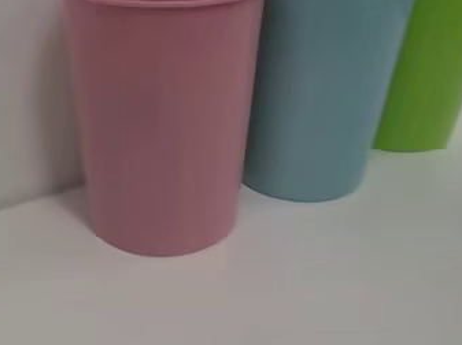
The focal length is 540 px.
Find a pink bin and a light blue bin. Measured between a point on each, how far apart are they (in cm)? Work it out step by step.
Pink bin: at (162, 77), depth ≈ 38.7 cm
Light blue bin: at (332, 34), depth ≈ 45.4 cm
Gap across the image ≈ 15.5 cm
Depth gap = 45.4 - 38.7 = 6.7 cm
Straight-line distance = √(gap across the image² + depth gap²) = √(15.5² + 6.7²) = 16.9 cm
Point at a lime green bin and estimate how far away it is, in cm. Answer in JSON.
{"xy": [448, 28], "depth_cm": 54.9}
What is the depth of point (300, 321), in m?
0.423
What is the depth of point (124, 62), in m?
0.384
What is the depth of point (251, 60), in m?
0.425
